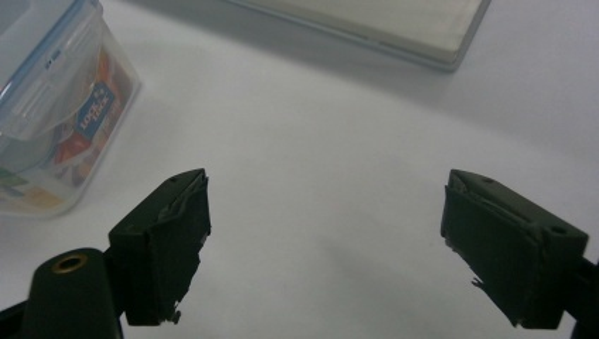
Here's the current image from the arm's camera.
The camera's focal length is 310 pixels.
Q: What's the distance from my viewpoint to the point at (180, 130)?
A: 200 mm
Q: checking depth order, the point at (588, 160) or the point at (206, 54) nearer the camera?
A: the point at (588, 160)
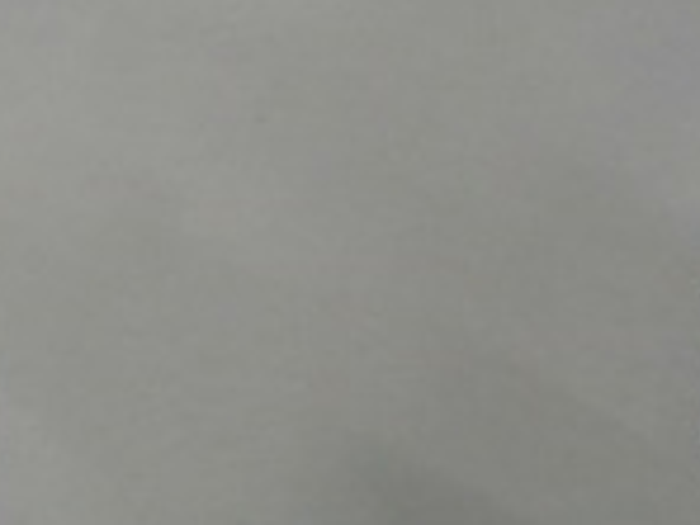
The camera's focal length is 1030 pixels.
Q: What's the distance from my viewpoint to the point at (2, 201)?
A: 183 mm
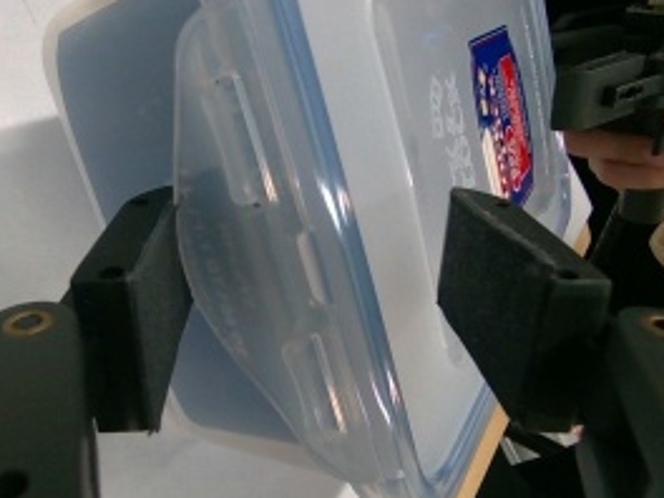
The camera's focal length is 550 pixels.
Q: What's the distance from my viewpoint to the point at (33, 298)?
A: 122 mm
